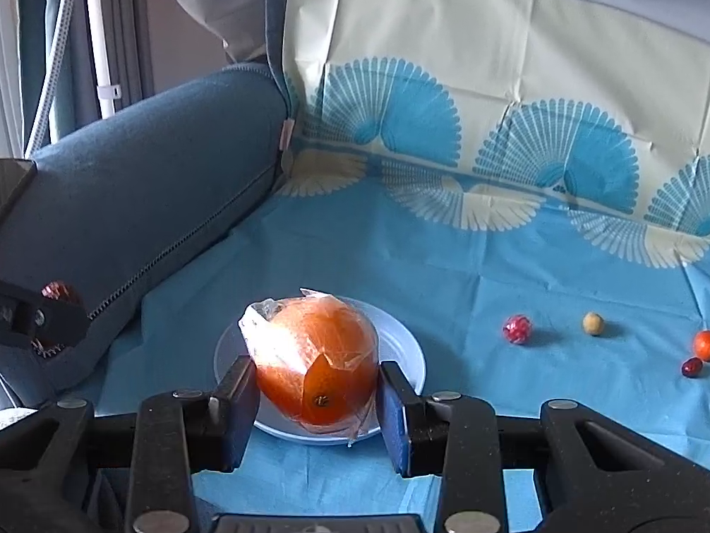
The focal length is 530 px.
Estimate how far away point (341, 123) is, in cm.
86.5
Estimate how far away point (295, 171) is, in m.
0.912
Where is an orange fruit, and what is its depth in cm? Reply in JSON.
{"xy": [705, 343], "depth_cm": 49.6}
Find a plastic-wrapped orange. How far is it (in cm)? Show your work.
Position in the image: (313, 346)
Edges: (302, 298), (329, 431)
Span in the image = √((329 − 302)² + (431 − 298)²) = 136 px
Real span ≈ 3.5 cm
Distance = focal length × real span ÷ span in the image = 530 × 3.5 ÷ 136 = 13.6 cm
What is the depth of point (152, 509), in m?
0.061
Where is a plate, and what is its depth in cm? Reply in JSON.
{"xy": [399, 346], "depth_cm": 52.1}
